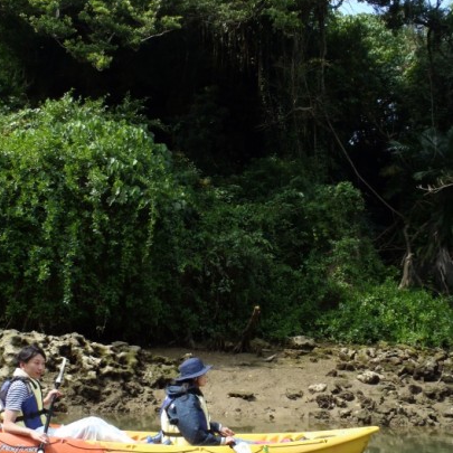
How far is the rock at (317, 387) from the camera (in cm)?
989.5
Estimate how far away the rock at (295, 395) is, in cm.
985.9
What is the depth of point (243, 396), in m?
9.84
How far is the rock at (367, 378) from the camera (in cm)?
1019.5
